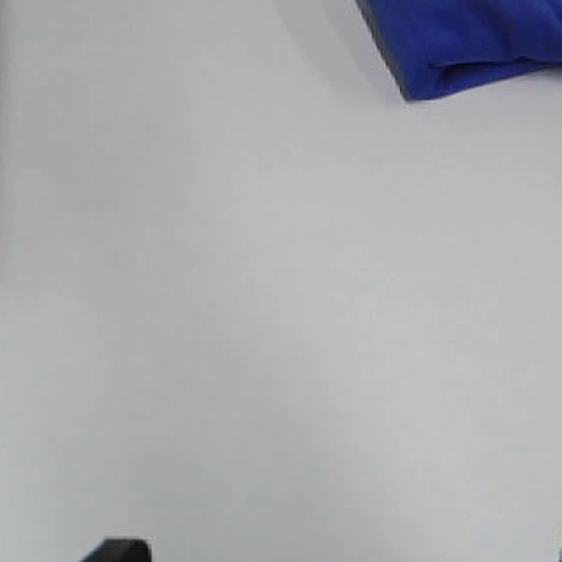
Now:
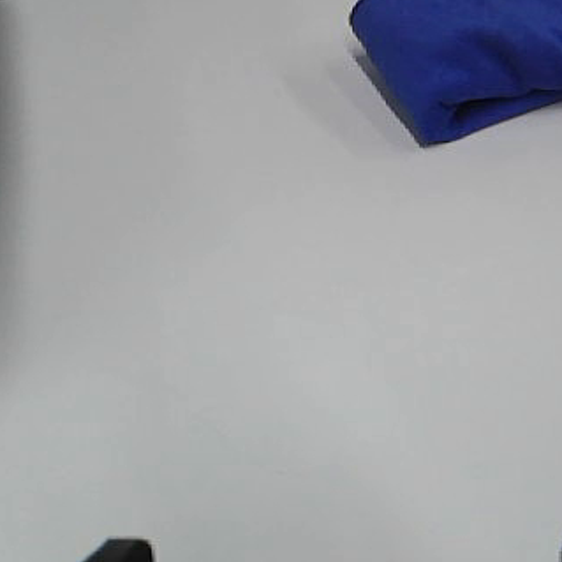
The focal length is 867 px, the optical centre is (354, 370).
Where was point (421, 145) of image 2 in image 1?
[407, 99]
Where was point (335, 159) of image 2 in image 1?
[320, 103]
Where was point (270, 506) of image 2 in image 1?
[226, 452]
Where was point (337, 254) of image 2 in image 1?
[312, 207]
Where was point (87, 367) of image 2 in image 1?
[61, 295]
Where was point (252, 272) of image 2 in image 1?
[229, 215]
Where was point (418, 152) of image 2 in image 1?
[403, 106]
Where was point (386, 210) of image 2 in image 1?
[364, 166]
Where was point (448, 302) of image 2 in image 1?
[411, 270]
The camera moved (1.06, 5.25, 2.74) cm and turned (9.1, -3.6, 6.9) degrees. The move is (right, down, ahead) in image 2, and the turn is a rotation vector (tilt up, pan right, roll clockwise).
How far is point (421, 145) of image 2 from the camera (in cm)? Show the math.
Same point in image 1: (407, 99)
Lens distortion: small
Corrected for the turn = (407, 99) rotated by (-9.1, 3.6, -6.9) degrees = (435, 236)
Disparity in y = 236 - 145 = 91 px
Pixels from centre = 236 - 370 = -134 px
Depth = (focal length * move down - pixels from centre * move ahead) / disparity = (867 * 5.25 - (-134) * 2.74) / 91 = (4551.75 - (-367.16)) / 91 = 4918.91 / 91 = 54.1 cm
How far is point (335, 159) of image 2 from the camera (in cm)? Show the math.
Same point in image 1: (320, 103)
Lens distortion: small
Corrected for the turn = (320, 103) rotated by (-9.1, 3.6, -6.9) degrees = (352, 250)
Disparity in y = 250 - 159 = 91 px
Pixels from centre = 250 - 370 = -120 px
Depth = (focal length * move down - pixels from centre * move ahead) / disparity = (867 * 5.25 - (-120) * 2.74) / 91 = (4551.75 - (-328.8)) / 91 = 4880.55 / 91 = 53.6 cm
